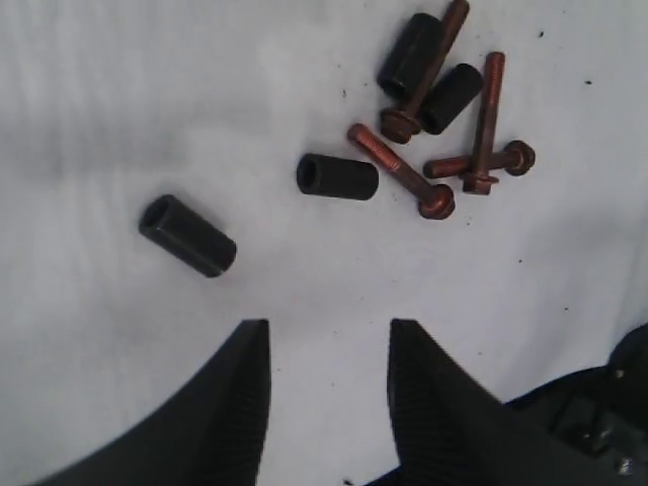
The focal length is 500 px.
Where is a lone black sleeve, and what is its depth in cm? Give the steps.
Location: (188, 236)
Endpoints: (147, 208), (231, 264)
Span in pixels = sqrt((231 - 147)^2 + (264 - 208)^2) = 101 px
True span: about 3.7 cm
Depth = focal length * true span / span in pixels = 500 * 3.7 / 101 = 18.3 cm
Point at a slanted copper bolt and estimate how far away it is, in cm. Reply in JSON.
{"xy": [400, 170], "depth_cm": 23.6}
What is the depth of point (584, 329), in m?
0.417
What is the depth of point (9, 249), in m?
0.161
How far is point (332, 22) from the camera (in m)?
0.204
